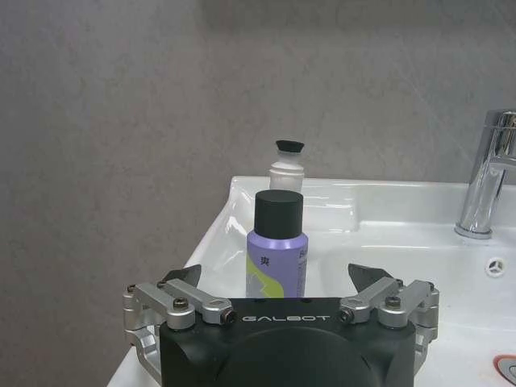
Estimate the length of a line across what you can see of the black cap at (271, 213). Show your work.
Actual span ~ 3.3 cm
Edges: (255, 213), (302, 215)
Apparent span = sqrt((302 - 255)**2 + (215 - 213)**2) = 47 px
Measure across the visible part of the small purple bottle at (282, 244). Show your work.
Actual span ~ 4.2 cm
Edges: (246, 243), (307, 245)
Apparent span = sqrt((307 - 246)**2 + (245 - 243)**2) = 61 px
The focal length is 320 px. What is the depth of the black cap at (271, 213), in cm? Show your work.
Depth = focal length * actual span / apparent span = 320 * 3.3 / 47 = 22.5 cm
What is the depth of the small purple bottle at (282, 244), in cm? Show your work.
Depth = focal length * actual span / apparent span = 320 * 4.2 / 61 = 22.0 cm
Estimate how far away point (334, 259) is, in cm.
42.2
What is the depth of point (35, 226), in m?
0.633
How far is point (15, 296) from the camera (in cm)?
67.8
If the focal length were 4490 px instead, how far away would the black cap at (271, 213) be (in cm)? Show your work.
Depth = focal length * actual span / apparent span = 4490 * 3.3 / 47 = 315.3 cm
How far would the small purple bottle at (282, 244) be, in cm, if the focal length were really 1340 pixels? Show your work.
Depth = focal length * actual span / apparent span = 1340 * 4.2 / 61 = 92.3 cm
